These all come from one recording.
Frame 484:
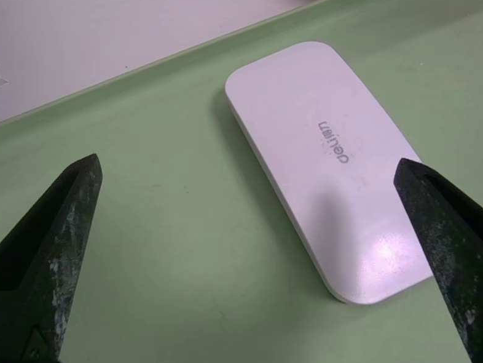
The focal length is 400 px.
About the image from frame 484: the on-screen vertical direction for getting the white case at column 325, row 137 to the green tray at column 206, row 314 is down
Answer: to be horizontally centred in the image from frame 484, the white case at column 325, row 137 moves left.
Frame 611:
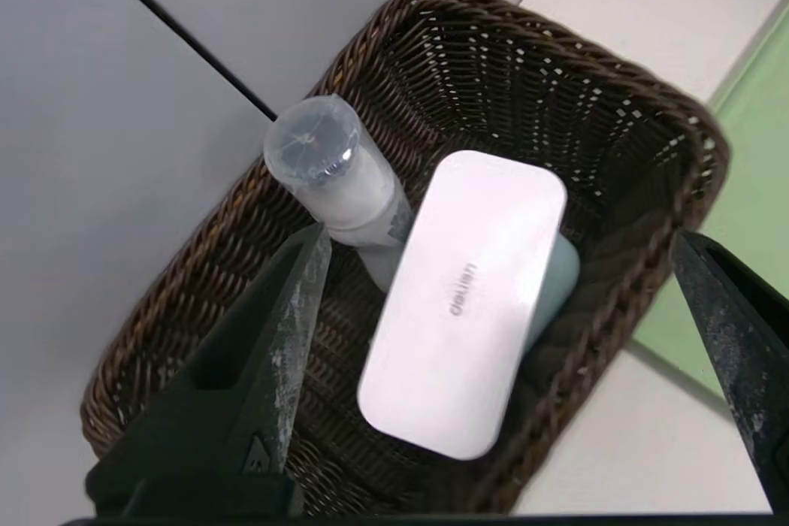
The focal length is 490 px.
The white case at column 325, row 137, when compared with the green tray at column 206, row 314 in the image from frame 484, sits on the right.
